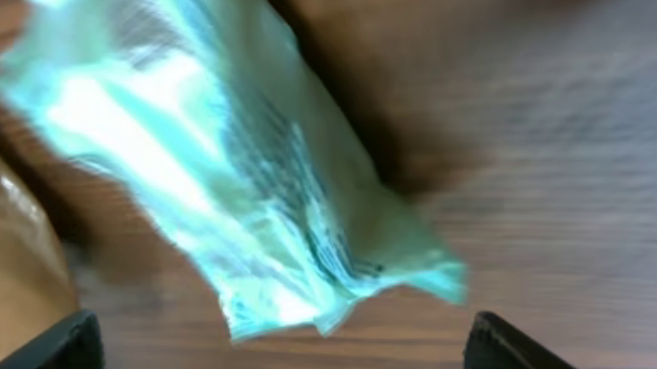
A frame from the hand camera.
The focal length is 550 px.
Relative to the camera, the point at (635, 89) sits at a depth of 0.11 m.
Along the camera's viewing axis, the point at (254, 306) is 0.15 m out.
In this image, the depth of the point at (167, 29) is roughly 0.11 m.
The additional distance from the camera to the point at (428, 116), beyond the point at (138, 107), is 0.02 m.
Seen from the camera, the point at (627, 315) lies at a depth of 0.16 m.
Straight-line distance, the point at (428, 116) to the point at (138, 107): 0.07 m.
